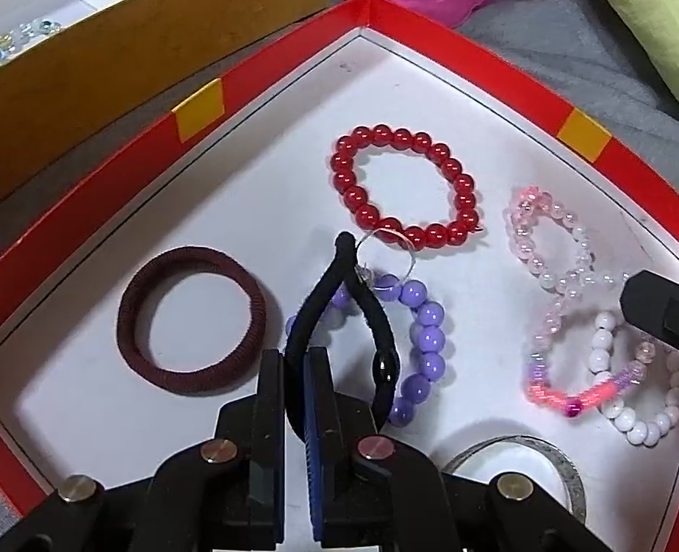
What's the depth to the spot at column 225, row 465 (millimetres)? A rough figure will do. 74
The spot at column 343, row 74 and the orange box seen at column 7, row 124: distance (millimetres)? A rough figure will do. 155
Find the depth of the orange box seen at column 7, row 124. Report lengths in millimetres. A rough figure will do. 125
From where this photo was taken, how far away is the red-rimmed tray seen at column 110, row 176 (millimetres)? A rough figure will do. 134
Could you estimate how far the spot at column 271, row 450 is from the camera (millimetres)? A rough figure will do. 80
Need depth of the spot at column 92, row 388 from the camera. Report lengths in millimetres. A rough figure will do. 123
Less than 100 mm from the camera: is that where the spot at column 343, row 74 is? Write 1 for yes and 0 for no. 0
When you look at this photo, can you tell me which of the two, the spot at column 644, row 320 or the spot at column 28, row 20, is positioned farther away from the camera that took it? spot at column 28, row 20
